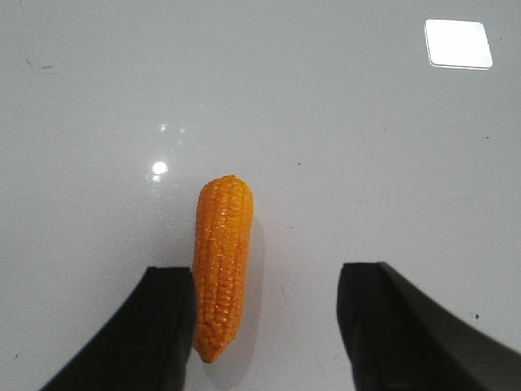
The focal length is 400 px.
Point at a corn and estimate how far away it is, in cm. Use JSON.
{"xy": [225, 208], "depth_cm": 30.2}
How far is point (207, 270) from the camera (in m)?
0.28
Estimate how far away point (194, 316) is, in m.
0.11
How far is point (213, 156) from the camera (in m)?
0.37
